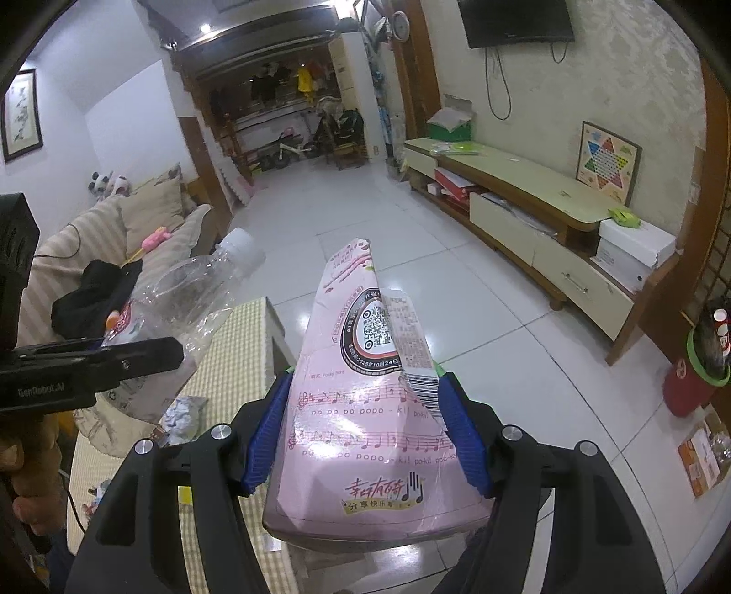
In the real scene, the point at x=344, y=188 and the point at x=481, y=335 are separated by one thousand nine hundred seventy-six millimetres, point to point.
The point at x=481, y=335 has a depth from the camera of nine hundred twenty-seven millimetres.
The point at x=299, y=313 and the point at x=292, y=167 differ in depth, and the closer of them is the point at x=299, y=313.
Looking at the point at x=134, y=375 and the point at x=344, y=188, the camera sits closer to the point at x=134, y=375.
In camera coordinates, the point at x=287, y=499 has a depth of seventy-one millimetres.
